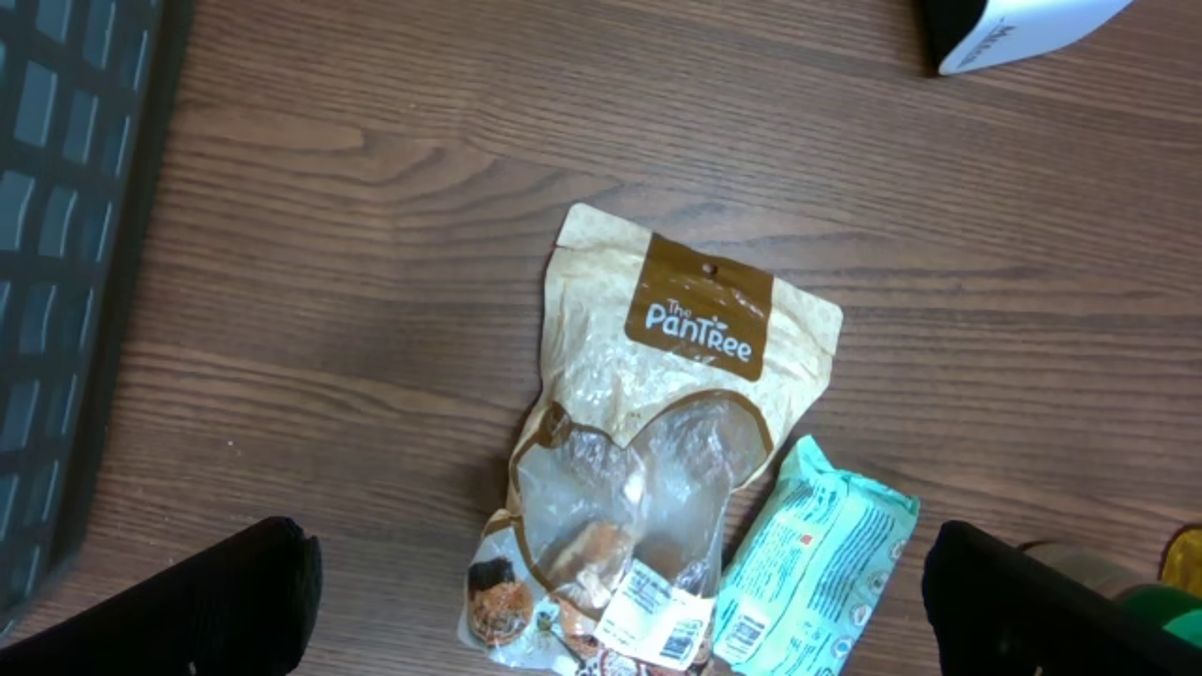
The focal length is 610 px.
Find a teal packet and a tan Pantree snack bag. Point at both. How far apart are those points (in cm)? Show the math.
Teal packet: at (819, 553), depth ≈ 30.2 cm
Tan Pantree snack bag: at (690, 344), depth ≈ 28.5 cm
Difference in the image plane ≈ 12.4 cm
Depth difference = 30.2 - 28.5 = 1.7 cm
Straight-line distance = √(difference in the image plane² + depth difference²) = √(12.4² + 1.7²) = 12.5 cm
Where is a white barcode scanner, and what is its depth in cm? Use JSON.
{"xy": [986, 34], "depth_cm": 29.0}
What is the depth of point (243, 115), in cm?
29.9
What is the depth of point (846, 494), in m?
0.30
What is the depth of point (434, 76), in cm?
30.7
